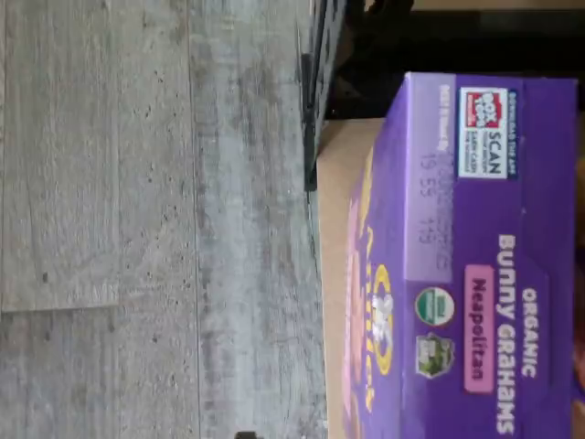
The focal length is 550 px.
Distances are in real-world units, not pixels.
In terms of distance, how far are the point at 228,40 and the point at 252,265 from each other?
0.588 ft

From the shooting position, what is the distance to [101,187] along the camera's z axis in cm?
41.8

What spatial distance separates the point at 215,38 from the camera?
17.25 inches

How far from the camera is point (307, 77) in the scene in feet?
1.35

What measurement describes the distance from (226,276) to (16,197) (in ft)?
0.55

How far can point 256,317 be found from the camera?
410mm

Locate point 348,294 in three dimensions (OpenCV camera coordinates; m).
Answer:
(0.024, 0.033, 0.276)

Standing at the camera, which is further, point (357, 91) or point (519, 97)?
point (357, 91)

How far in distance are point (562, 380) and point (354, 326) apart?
110 millimetres

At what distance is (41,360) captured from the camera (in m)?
0.40

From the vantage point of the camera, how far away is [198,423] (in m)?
0.40

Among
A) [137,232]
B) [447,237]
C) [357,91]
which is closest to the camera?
[447,237]

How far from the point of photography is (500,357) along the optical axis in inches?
5.50

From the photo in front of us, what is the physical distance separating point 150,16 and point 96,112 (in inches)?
3.46

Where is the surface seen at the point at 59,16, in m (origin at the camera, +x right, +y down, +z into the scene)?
(-0.189, -0.167, 0.435)

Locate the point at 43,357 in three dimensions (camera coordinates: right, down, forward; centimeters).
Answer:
(-18.5, 9.2, 40.0)

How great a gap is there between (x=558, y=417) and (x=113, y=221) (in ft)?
1.14

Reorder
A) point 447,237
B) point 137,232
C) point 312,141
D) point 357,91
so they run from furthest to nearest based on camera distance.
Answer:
point 137,232 > point 312,141 > point 357,91 > point 447,237

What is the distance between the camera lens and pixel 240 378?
403 mm

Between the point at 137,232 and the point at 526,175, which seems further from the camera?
the point at 137,232

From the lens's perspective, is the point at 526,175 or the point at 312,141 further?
the point at 312,141

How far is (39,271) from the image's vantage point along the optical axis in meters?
0.41

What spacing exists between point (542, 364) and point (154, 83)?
0.37m
